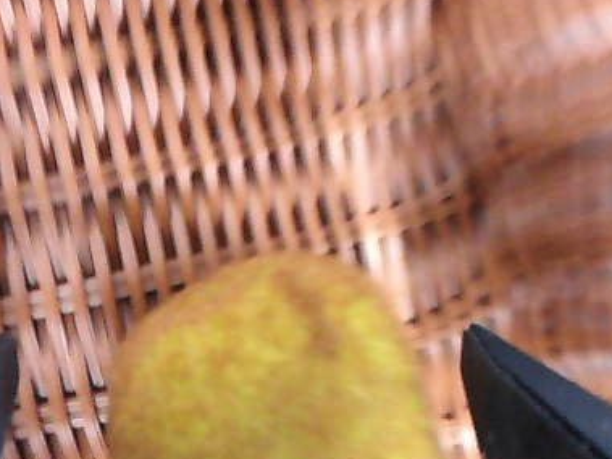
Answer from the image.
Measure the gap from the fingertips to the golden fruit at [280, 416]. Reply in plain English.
Straight-line range from the fingertips to the golden fruit at [280, 416]: 2.5 centimeters.

